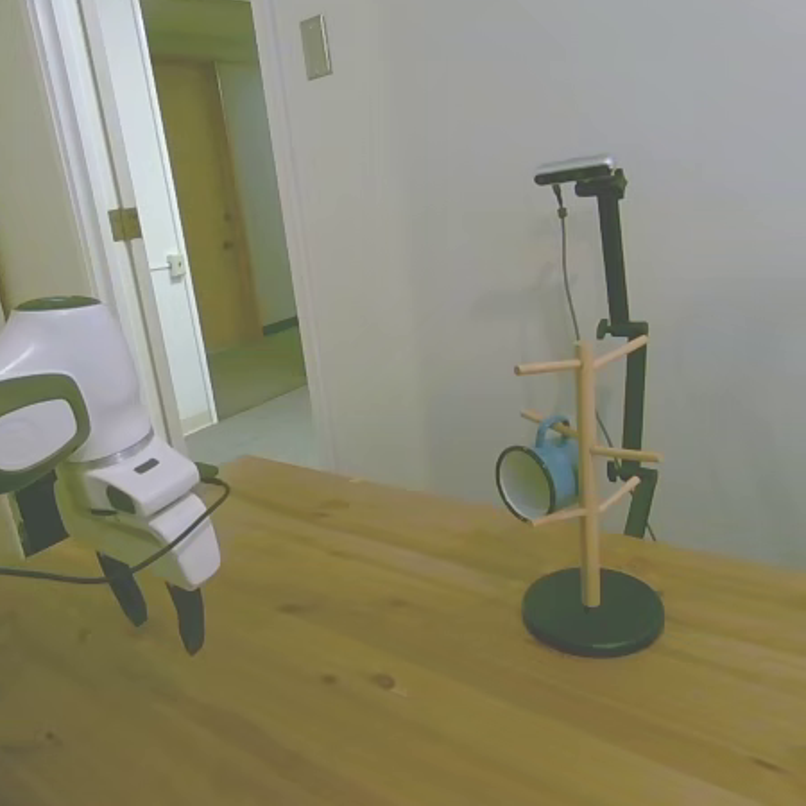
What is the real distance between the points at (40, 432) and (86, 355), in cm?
7.4
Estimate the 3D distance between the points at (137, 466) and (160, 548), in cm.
7.5
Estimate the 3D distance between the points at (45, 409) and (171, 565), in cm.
17.6
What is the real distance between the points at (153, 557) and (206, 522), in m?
0.06
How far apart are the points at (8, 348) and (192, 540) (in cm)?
21.3
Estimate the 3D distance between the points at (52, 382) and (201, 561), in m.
0.20
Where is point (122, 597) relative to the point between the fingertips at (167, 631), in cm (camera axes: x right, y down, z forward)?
-4.7, -3.2, 0.6
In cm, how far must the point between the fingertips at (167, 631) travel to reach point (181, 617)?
7.3
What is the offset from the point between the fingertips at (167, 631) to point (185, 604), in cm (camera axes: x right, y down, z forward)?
3.2, -4.6, -5.9
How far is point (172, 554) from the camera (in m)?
0.59
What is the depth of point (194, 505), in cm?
60.6
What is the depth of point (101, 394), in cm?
58.0
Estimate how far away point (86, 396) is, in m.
0.56
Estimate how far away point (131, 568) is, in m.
0.72
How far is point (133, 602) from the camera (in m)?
0.72
